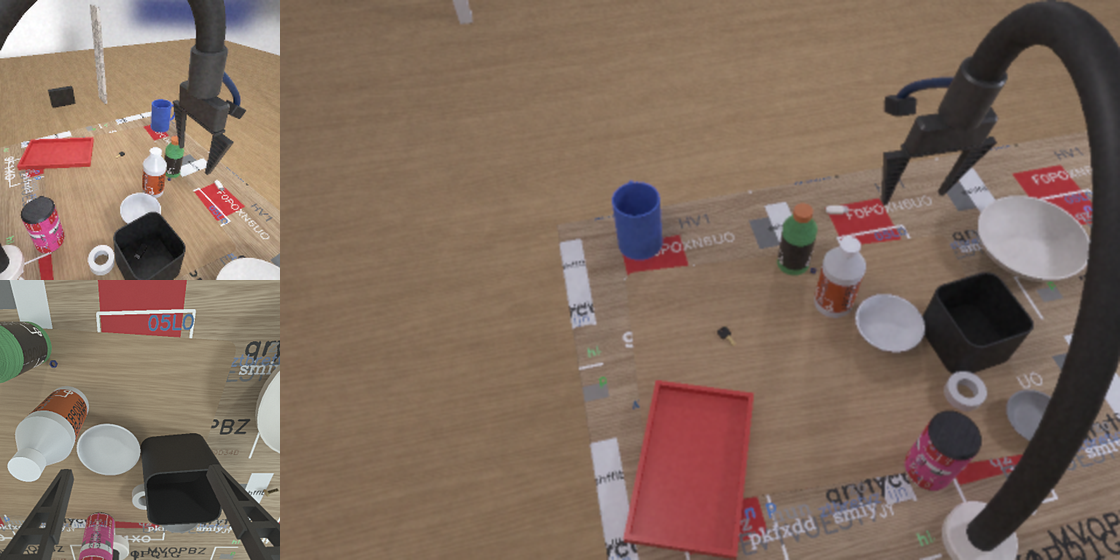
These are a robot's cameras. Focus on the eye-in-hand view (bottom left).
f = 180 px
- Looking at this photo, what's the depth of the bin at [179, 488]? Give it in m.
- 0.368 m
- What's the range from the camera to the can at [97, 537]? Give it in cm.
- 36.6 cm
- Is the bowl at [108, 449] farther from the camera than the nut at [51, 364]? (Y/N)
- Y
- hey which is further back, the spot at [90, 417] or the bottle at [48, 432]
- the spot at [90, 417]
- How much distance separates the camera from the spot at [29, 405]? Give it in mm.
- 287 mm
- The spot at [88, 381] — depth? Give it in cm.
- 27.5 cm
